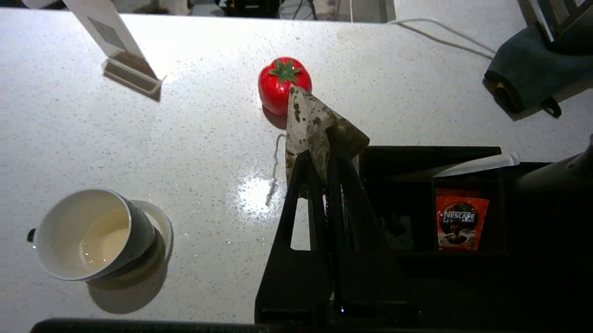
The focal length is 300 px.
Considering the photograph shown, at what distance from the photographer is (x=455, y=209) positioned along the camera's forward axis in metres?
0.35

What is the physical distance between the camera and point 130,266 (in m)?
0.34

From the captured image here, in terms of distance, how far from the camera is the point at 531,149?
44.1 cm

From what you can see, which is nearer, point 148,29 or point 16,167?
point 16,167

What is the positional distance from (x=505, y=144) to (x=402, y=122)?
0.515 ft

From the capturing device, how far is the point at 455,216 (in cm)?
34.9

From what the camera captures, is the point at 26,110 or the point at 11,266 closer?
the point at 11,266

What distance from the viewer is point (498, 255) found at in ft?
1.05

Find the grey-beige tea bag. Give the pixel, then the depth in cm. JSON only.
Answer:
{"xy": [312, 121], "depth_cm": 11.5}

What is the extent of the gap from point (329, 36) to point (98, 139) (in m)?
0.40

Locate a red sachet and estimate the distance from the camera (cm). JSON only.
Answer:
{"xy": [461, 224], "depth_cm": 35.0}

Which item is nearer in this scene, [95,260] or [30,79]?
[95,260]

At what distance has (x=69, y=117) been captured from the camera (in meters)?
0.44

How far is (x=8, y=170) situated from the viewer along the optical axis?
0.41m

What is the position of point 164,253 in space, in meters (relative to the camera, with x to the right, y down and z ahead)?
(-0.169, 0.109, 0.375)

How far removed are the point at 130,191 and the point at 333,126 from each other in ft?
1.25

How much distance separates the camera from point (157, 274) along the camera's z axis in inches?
14.47

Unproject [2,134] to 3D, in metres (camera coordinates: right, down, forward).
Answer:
(-0.432, -0.049, 0.430)

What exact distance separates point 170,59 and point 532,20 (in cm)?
63.7
